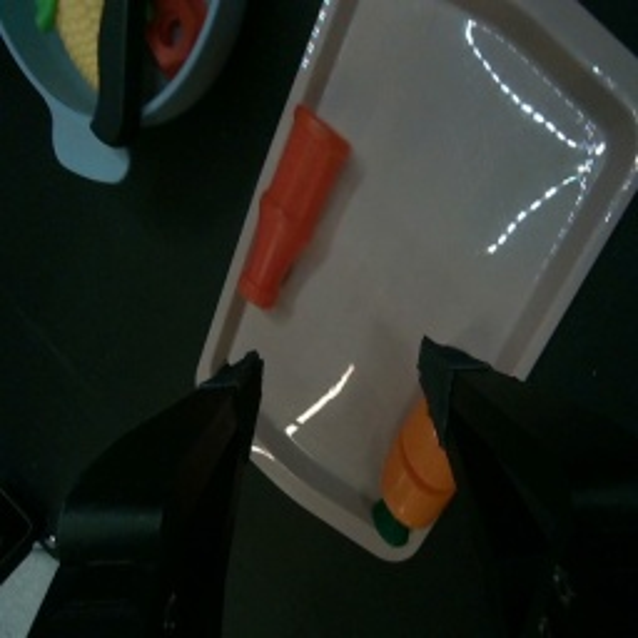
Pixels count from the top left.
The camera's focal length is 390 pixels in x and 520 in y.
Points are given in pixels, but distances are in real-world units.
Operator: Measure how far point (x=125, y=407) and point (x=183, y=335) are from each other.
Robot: 61 millimetres
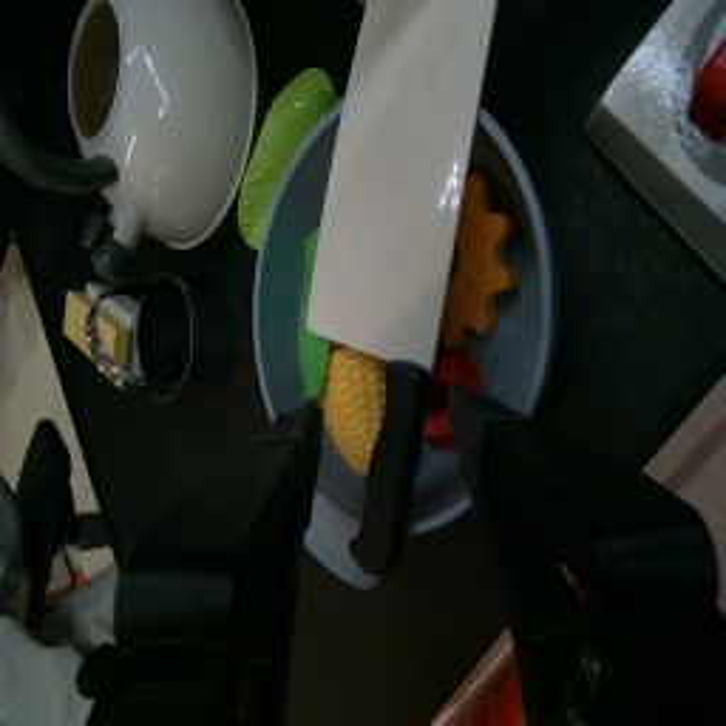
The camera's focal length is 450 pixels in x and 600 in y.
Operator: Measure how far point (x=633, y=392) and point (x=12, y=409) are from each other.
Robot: 2648 millimetres
